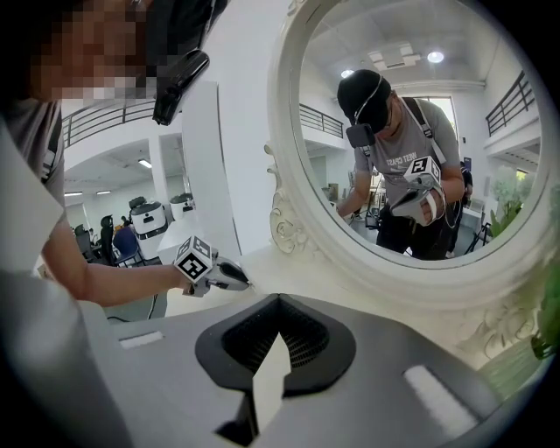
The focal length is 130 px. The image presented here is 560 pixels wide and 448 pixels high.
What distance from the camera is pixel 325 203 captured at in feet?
0.855

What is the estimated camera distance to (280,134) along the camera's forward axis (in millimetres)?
251

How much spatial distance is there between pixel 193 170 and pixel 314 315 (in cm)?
102.5

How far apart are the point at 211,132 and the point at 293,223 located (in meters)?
0.936

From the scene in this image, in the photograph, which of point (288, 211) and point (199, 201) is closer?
point (288, 211)

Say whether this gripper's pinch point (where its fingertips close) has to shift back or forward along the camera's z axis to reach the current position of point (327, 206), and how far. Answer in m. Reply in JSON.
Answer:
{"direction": "forward", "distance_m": 0.152}

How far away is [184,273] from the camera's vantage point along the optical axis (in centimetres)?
24.4

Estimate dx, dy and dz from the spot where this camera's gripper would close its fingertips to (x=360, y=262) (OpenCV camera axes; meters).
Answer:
(0.144, 0.010, 0.094)

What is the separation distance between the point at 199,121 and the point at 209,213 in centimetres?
66.7

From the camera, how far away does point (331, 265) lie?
0.271m

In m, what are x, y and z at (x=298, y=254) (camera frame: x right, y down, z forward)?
(0.050, 0.076, 0.344)

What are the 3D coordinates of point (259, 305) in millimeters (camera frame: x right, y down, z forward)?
(-15, 59, 88)

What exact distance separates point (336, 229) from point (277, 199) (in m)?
0.171

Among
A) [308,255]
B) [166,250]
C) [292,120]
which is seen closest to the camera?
[292,120]

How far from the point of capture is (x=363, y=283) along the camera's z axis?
0.681 ft

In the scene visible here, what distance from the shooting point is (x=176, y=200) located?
74.56 inches

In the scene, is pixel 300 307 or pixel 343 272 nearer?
pixel 300 307

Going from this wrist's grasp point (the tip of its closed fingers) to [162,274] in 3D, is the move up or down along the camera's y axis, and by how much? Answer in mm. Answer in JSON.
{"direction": "down", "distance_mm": 56}

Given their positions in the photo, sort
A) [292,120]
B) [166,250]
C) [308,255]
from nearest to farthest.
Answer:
[292,120]
[308,255]
[166,250]

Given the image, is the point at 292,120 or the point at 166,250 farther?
the point at 166,250

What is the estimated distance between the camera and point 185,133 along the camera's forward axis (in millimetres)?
668

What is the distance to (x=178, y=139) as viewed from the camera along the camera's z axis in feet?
7.623

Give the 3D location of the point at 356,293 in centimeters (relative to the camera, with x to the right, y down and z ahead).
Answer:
(15.6, 13.8, 23.0)

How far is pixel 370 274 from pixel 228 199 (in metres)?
0.990

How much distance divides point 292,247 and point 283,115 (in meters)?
0.317

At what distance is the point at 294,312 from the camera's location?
0.085 meters

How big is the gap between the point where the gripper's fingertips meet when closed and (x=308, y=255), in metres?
0.228
